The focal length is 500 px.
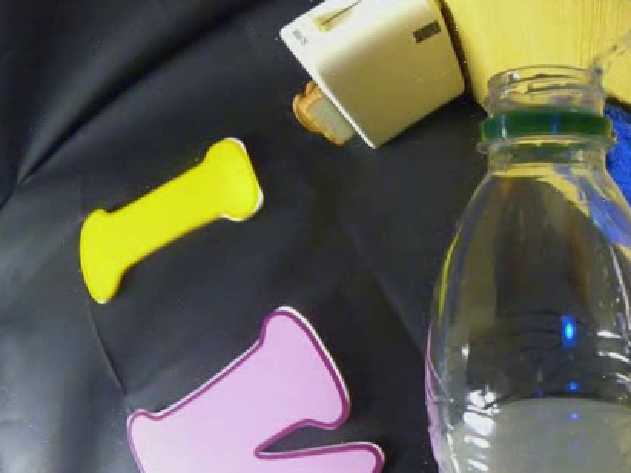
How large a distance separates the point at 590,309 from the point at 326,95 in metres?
0.535

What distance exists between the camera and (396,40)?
51.2 centimetres

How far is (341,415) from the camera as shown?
1.500 ft

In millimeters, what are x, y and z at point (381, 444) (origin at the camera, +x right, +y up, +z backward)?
(48, -218, -430)

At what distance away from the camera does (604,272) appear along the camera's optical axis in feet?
0.260

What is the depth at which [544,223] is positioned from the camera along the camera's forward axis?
8.5 cm

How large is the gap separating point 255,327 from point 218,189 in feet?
0.775

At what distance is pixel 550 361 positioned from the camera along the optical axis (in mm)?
79

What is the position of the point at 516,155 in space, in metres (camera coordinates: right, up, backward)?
(0.039, 0.019, -0.092)

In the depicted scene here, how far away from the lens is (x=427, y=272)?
51.9cm

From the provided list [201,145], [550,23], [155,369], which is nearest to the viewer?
[550,23]

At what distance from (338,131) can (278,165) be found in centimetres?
9.4

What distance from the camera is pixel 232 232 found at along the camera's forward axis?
0.638 meters

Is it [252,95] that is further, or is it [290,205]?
[252,95]

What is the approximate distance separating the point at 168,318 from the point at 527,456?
58.1cm

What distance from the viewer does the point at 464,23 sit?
0.494 metres
